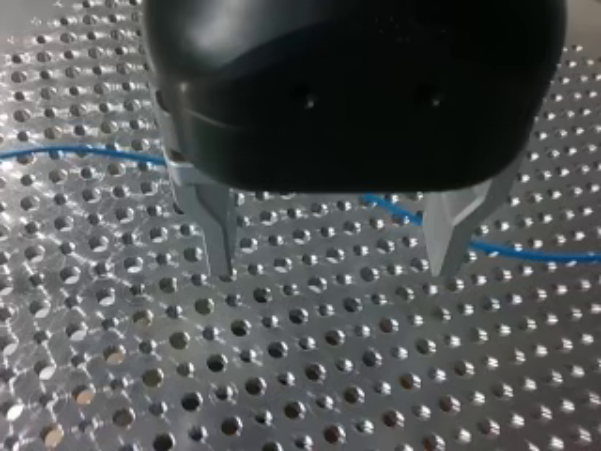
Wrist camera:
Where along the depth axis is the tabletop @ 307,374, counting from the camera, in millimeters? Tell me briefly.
The depth of the tabletop @ 307,374 is 261 millimeters.
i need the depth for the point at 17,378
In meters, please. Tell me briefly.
From the lens, the point at 17,378 is about 0.235 meters away.
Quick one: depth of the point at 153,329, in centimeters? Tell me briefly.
Relative to the camera, the point at 153,329 sits at a depth of 25.5 centimeters.
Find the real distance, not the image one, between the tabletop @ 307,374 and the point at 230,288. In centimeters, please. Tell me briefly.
Straight-line distance, the tabletop @ 307,374 to the point at 230,288: 5.5 centimeters.
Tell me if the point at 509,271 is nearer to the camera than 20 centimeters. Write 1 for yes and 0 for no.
0
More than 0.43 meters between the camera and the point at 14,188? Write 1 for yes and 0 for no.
0
